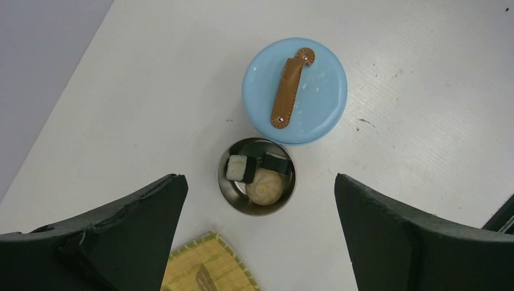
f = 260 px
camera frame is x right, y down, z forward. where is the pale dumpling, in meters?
[0.007, 0.063, 0.394]
